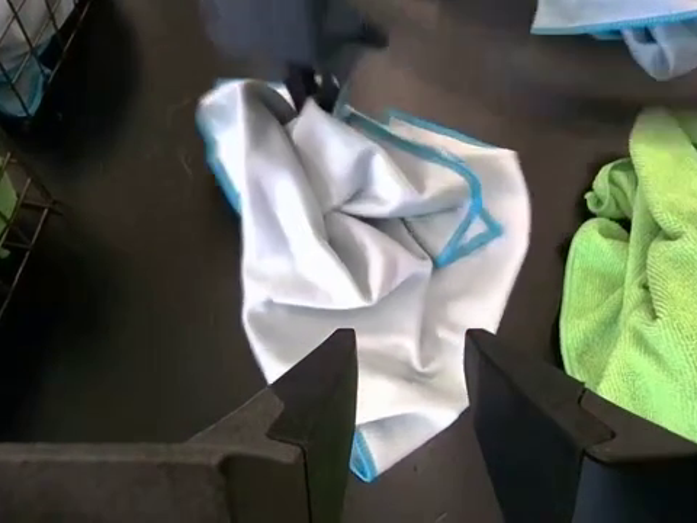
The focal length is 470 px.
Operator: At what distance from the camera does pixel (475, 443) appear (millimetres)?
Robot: Pixel (475, 443) sits about 267 mm away.
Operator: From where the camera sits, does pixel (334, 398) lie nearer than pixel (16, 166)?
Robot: yes
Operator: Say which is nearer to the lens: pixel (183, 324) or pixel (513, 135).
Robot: Pixel (183, 324) is nearer the lens.
